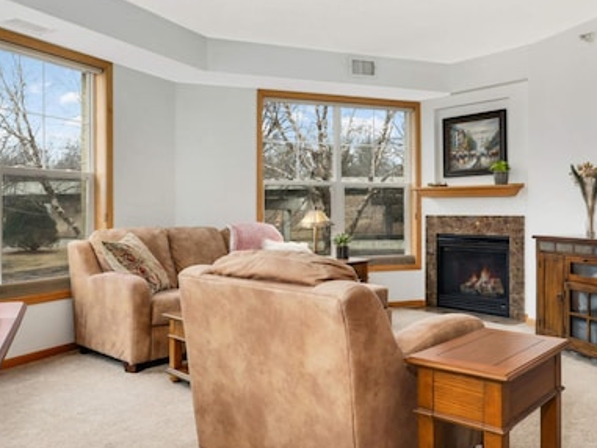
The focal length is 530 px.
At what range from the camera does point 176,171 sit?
533 cm

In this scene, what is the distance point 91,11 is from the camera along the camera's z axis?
3812 mm

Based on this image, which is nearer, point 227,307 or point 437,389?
point 437,389

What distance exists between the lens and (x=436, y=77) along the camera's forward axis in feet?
18.7

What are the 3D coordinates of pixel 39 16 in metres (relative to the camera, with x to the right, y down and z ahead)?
(-1.68, -1.35, 3.54)

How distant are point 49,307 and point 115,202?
1.04m

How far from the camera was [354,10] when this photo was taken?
166 inches

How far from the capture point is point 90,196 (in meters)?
4.72

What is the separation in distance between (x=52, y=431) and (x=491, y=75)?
4831mm

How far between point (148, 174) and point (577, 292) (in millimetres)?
3793

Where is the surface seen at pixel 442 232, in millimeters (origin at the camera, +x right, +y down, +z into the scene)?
(1611, 96, 5864)

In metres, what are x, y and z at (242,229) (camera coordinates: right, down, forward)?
(-0.51, 0.05, 4.95)

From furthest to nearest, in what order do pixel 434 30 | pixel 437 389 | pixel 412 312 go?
pixel 412 312 → pixel 434 30 → pixel 437 389

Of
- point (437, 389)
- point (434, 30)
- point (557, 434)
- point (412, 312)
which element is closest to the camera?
point (437, 389)

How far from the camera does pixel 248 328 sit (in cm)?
195

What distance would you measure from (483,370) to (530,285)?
3.96 meters

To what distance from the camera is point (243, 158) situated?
5495 mm

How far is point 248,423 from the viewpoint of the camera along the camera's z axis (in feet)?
6.72

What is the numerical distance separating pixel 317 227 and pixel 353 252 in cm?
64

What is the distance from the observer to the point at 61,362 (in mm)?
4036

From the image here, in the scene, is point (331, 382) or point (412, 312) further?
point (412, 312)

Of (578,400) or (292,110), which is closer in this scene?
(578,400)

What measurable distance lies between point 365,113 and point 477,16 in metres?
1.93
